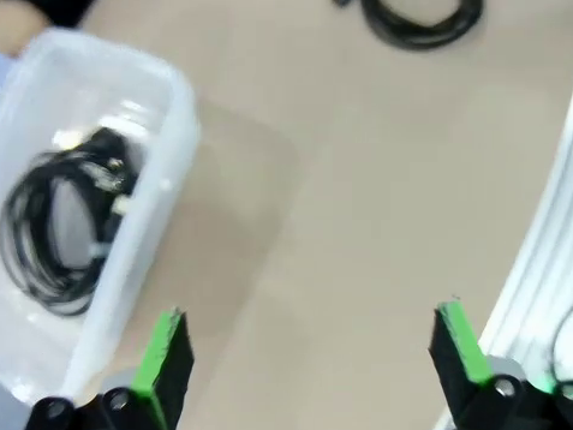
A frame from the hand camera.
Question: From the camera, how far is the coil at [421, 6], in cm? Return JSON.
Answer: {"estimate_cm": 43.7}

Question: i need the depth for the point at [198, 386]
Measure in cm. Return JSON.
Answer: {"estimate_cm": 43.0}

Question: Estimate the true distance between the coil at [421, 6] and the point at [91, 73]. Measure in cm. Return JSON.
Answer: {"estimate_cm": 37.0}

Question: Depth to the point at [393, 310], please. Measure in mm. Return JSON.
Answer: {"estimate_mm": 412}

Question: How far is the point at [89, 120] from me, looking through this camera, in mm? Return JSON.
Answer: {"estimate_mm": 464}

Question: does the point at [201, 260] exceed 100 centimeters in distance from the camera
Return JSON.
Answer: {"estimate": false}

